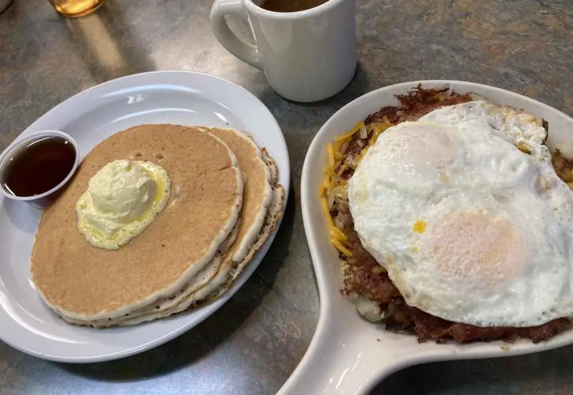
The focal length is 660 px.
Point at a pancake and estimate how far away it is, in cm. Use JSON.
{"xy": [157, 245], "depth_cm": 44.5}
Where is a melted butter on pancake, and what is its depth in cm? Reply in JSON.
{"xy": [121, 202], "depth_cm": 44.5}
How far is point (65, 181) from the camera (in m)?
0.50
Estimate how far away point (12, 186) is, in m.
0.50
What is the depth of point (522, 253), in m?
0.37
